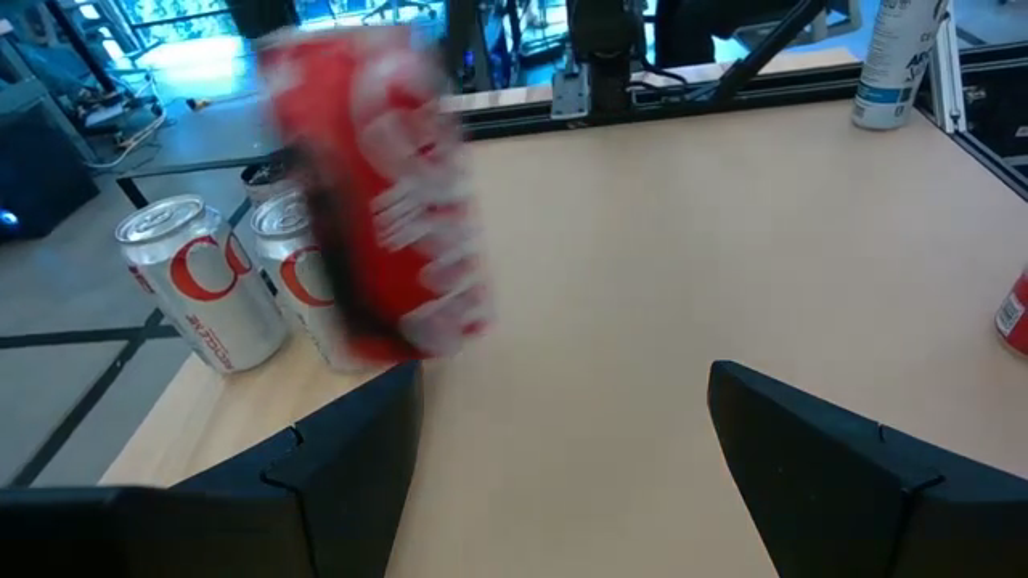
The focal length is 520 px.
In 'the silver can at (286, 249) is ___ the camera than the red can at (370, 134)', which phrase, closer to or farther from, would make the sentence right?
farther from
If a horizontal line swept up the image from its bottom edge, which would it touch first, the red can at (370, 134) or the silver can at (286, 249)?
the silver can
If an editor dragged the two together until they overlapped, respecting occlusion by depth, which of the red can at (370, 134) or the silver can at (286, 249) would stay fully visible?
the red can
